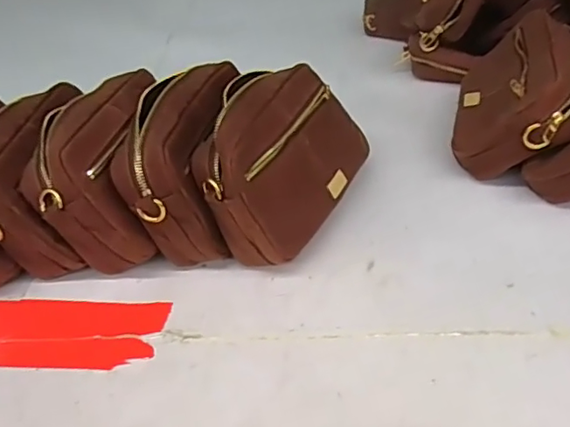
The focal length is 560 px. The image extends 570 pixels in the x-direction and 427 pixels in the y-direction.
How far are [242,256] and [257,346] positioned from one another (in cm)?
8.6

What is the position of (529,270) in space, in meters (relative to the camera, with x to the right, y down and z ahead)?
(0.202, 0.047, 0.461)

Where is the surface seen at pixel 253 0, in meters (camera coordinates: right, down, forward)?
(-0.067, -0.457, 1.195)

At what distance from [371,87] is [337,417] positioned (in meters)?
0.489

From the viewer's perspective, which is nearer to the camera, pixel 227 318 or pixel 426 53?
pixel 227 318

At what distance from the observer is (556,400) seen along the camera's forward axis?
36.4 cm

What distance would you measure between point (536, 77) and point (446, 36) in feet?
0.704

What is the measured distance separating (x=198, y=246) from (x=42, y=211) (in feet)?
0.430

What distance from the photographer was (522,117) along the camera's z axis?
505 millimetres

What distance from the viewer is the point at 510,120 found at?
1.679 ft

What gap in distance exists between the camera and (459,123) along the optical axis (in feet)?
1.930

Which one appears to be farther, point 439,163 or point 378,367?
point 439,163

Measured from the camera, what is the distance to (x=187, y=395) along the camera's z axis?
395 mm

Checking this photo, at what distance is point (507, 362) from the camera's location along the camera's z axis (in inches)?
15.35

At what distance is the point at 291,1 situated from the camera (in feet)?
3.825

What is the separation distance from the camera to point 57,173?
0.440m

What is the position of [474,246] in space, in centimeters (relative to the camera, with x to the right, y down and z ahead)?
(16.6, 2.9, 48.8)

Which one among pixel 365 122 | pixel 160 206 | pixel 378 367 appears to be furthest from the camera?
pixel 365 122

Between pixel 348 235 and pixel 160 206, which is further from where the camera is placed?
pixel 348 235

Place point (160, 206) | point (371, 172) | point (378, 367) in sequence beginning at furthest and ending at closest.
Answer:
point (371, 172)
point (160, 206)
point (378, 367)

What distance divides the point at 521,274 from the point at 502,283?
0.021 m

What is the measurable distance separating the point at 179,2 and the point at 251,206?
93.6 cm

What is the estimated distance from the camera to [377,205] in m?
0.537
